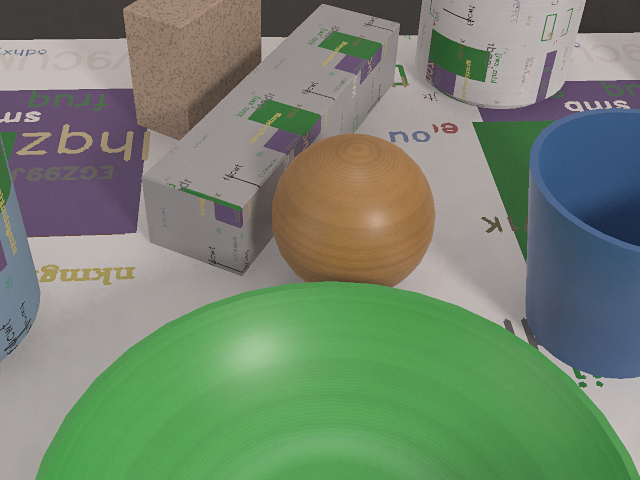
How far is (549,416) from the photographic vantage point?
11.23 inches

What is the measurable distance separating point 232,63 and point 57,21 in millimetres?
2151

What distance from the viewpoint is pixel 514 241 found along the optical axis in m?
0.40

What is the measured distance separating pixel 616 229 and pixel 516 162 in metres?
0.09

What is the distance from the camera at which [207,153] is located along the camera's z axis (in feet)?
1.22

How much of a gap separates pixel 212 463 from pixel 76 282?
4.48 inches

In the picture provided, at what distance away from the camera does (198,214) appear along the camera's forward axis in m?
0.36

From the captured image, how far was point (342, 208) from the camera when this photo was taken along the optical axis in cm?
32.0

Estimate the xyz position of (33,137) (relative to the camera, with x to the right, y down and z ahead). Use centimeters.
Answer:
(-14.6, -5.2, 44.1)

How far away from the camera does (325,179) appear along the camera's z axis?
32.4 centimetres

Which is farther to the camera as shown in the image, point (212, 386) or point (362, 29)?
point (362, 29)

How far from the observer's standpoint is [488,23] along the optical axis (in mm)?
438

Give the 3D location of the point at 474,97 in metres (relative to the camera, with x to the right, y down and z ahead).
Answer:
(0.084, -0.077, 0.467)

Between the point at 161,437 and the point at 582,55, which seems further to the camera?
the point at 582,55

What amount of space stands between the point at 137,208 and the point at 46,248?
0.150 ft

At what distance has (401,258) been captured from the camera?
0.33 metres

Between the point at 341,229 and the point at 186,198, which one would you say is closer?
the point at 341,229
